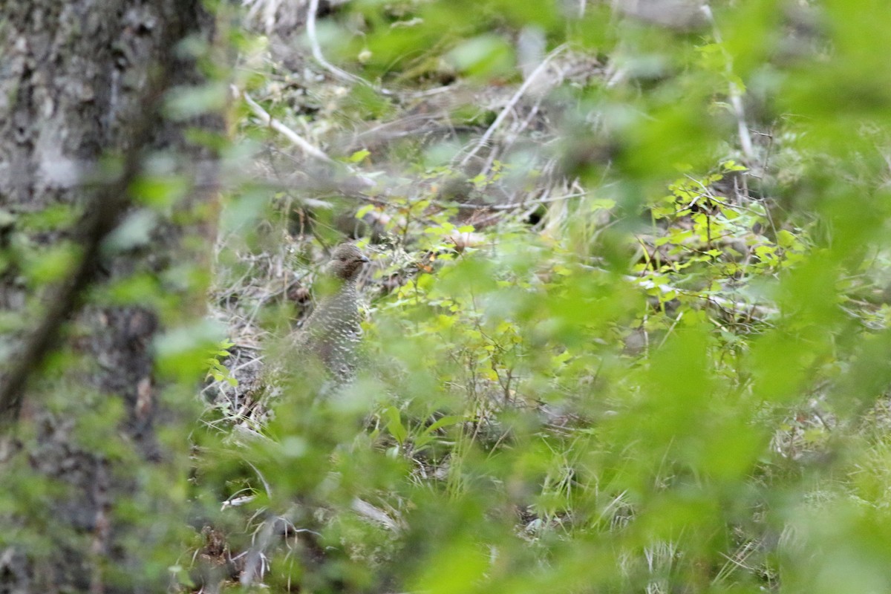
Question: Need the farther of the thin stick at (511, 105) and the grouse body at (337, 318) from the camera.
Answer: the thin stick

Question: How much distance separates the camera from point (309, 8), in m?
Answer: 3.53 meters

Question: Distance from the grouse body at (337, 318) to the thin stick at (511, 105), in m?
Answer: 0.88 meters

